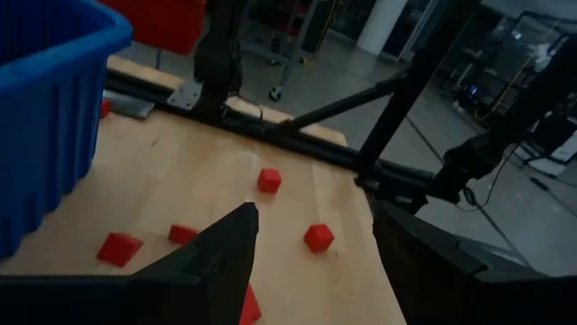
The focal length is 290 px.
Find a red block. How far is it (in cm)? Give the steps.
Location: (121, 246)
Edge pixels: (113, 264), (127, 234)
Size in pixels = √((127 - 113)² + (264 - 234)²) = 33 px
Actual size ≈ 3.4 cm
Depth = focal length × actual size / size in pixels = 290 × 3.4 / 33 = 29.9 cm
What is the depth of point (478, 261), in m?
0.064
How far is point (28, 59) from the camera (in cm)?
19.6
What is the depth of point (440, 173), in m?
0.722
